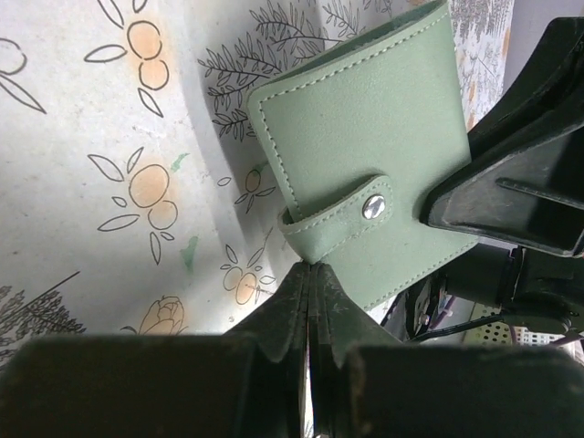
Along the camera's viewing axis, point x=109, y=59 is 0.09 m out.
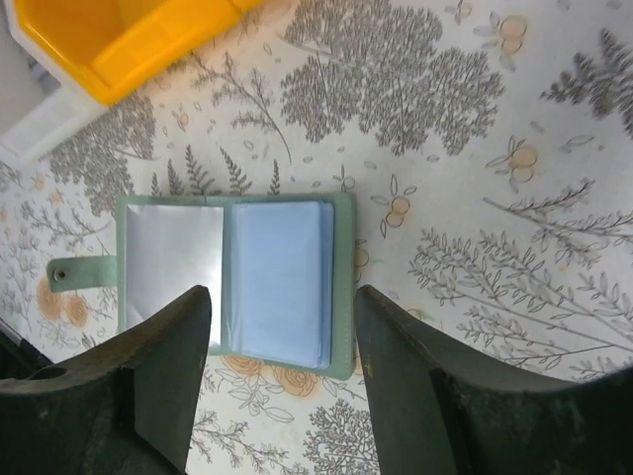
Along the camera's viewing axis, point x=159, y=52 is 0.26 m out.
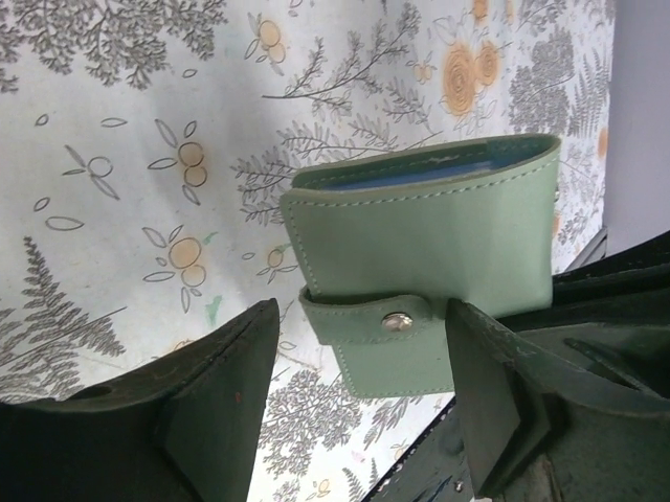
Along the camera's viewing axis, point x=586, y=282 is 0.15 m out.
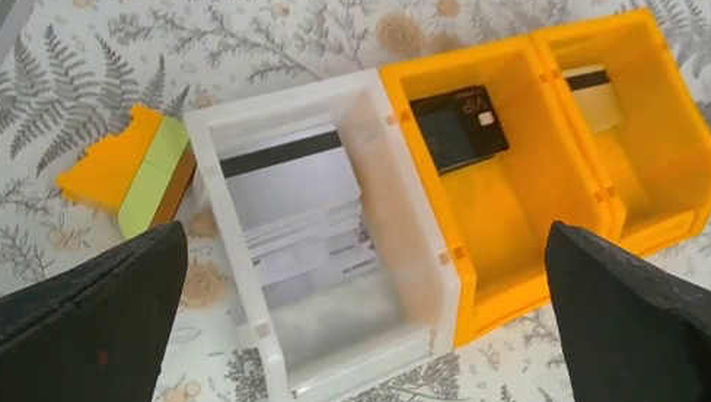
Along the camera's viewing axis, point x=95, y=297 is 0.10 m out.
